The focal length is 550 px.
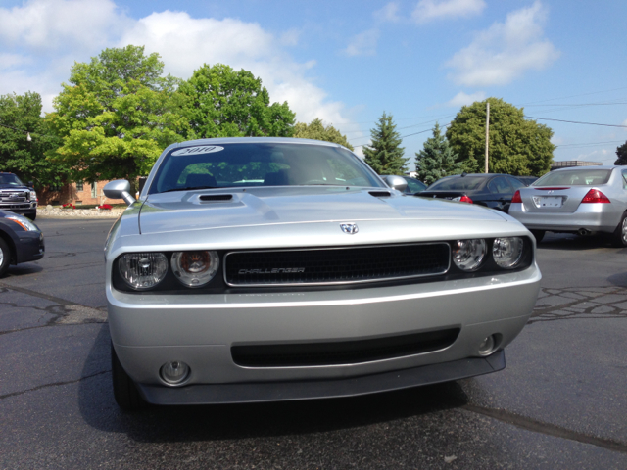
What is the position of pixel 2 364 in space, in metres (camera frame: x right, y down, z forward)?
(-2.07, 0.86, 3.63)

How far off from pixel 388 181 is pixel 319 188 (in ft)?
3.08

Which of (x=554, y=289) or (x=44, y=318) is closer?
(x=44, y=318)

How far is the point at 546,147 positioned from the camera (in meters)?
58.9

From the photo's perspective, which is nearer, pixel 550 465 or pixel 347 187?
pixel 550 465

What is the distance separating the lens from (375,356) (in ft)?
7.60

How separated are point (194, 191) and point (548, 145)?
62.2 metres

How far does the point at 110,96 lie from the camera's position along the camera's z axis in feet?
125

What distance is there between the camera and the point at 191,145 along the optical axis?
4059 mm

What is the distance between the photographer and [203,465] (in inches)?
87.8

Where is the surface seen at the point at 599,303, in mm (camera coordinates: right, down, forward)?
(2774, 661, 5316)

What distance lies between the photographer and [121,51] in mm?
39375

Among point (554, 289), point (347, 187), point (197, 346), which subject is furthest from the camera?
point (554, 289)

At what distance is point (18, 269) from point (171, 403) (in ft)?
24.1

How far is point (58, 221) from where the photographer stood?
22734mm

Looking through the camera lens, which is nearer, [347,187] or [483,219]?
[483,219]

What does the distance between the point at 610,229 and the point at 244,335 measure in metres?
9.35

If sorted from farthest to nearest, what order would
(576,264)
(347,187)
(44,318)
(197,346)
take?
(576,264) > (44,318) > (347,187) > (197,346)

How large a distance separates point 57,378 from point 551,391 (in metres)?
2.88

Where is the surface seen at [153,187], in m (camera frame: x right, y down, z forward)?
(-1.05, -0.31, 3.60)

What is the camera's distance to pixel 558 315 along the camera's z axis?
478 cm

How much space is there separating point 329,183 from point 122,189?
1.57m

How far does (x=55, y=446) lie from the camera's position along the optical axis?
7.97 ft
